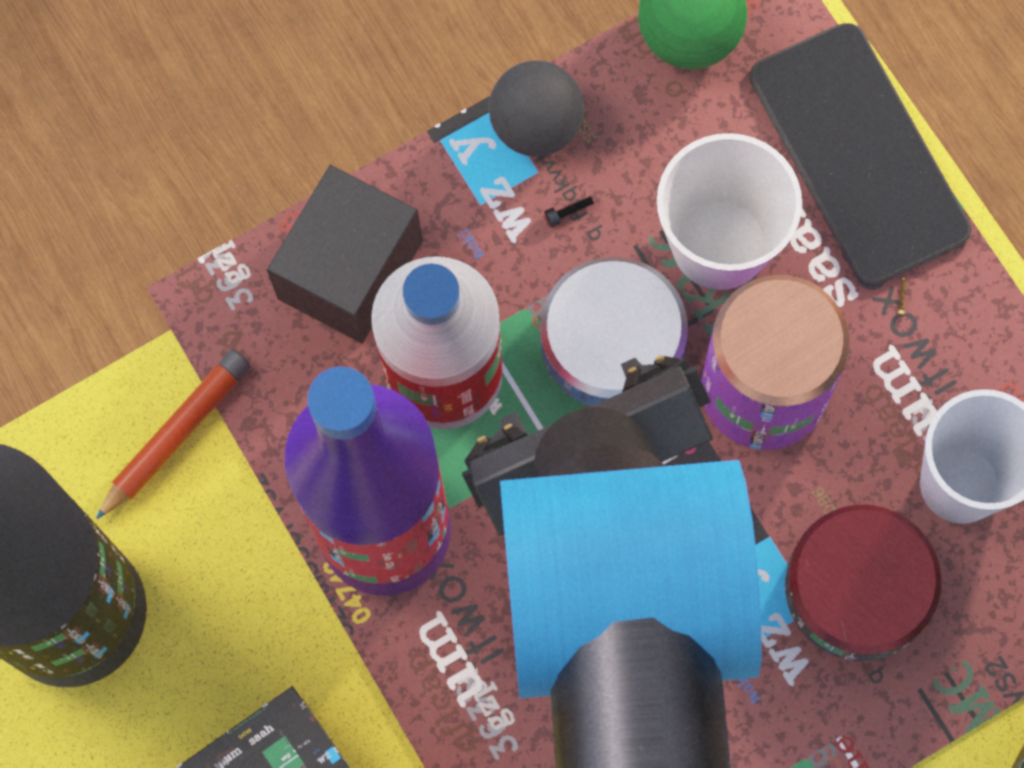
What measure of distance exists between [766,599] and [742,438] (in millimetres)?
93

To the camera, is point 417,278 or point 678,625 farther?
point 417,278

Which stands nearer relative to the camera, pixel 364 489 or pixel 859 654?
pixel 364 489

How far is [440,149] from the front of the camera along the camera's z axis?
1.42 meters

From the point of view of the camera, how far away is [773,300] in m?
1.28

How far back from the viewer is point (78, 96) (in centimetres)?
237.3

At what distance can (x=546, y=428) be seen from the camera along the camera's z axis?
3.838 feet

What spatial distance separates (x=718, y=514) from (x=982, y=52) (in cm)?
150.5

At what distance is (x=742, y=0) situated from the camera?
139.2cm

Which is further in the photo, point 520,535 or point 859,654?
point 859,654

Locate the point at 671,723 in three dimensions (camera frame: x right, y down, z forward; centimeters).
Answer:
(6.4, 13.6, 94.7)

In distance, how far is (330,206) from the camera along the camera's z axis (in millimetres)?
1351

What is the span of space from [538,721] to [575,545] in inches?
15.29

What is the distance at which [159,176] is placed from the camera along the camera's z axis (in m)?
2.35

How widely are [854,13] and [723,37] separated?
1.04 meters

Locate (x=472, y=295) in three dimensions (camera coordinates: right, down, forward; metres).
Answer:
(-0.021, -0.047, 1.260)

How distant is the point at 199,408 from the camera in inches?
53.81
